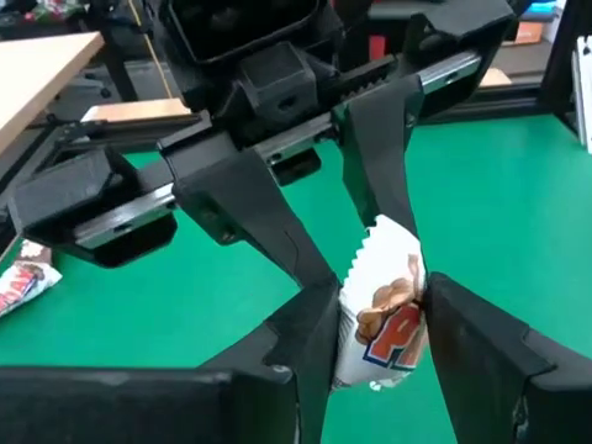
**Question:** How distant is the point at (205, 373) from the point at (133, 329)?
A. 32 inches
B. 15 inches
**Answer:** B. 15 inches

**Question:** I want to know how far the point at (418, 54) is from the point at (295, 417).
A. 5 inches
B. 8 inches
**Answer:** A. 5 inches

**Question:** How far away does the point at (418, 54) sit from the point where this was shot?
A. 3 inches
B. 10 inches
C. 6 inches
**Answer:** C. 6 inches

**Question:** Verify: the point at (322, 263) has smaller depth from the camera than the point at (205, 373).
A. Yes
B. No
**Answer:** B. No

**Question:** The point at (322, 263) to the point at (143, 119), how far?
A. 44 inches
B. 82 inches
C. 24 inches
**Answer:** C. 24 inches

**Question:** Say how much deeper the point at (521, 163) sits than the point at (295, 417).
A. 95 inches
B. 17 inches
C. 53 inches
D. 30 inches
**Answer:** B. 17 inches

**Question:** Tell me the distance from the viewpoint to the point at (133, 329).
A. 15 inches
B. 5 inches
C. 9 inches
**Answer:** A. 15 inches

